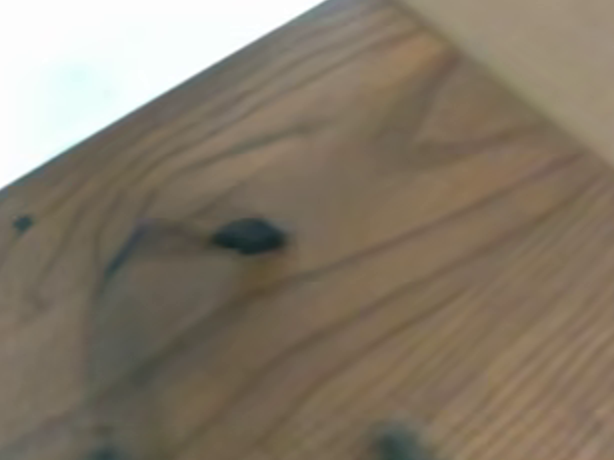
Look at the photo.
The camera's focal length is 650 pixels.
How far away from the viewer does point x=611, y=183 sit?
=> 30.3 centimeters
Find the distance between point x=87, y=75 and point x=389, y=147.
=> 13.6 centimeters
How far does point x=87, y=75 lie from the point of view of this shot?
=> 25.0 centimeters
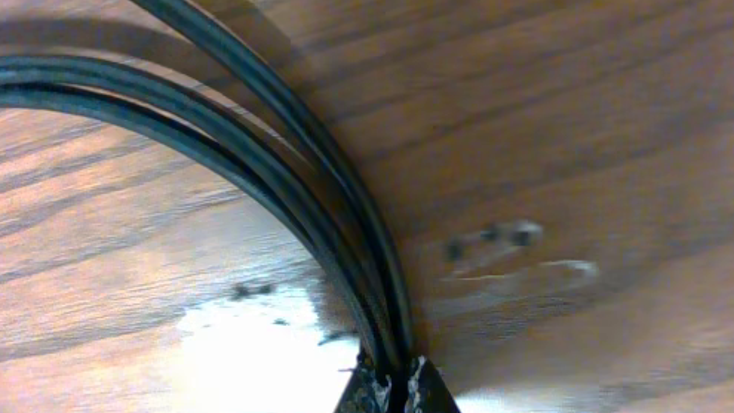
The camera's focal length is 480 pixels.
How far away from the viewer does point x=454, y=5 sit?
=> 7.5 centimeters
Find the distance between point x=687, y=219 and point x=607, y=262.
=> 1.4 centimeters
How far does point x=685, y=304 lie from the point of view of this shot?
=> 8.2 centimeters
